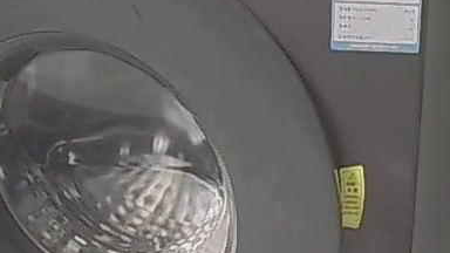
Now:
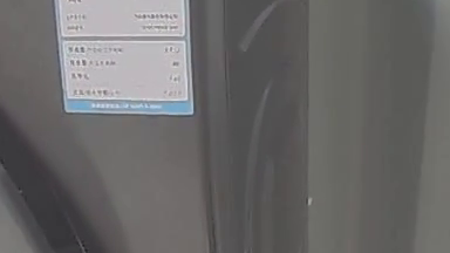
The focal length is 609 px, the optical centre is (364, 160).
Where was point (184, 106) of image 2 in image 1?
[412, 47]
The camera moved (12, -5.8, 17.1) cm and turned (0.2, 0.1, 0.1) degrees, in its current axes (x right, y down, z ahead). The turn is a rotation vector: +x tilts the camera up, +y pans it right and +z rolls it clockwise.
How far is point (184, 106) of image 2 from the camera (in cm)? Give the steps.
Match in image 1: (412, 47)
Lens distortion: small
With the camera's turn undone = (412, 47) rotated by (-0.2, -0.1, -0.1) degrees = (411, 49)
Parallax in x = 411 - 184 = 227 px
Pixels from centre = 411 - 364 = 47 px
Depth = (focal length · move right - pixels from centre · move ahead) / parallax = (609 · 12 - 47 · 17.1) / 227 = (7308 - 803.7) / 227 = 6504.3 / 227 = 28.7 cm
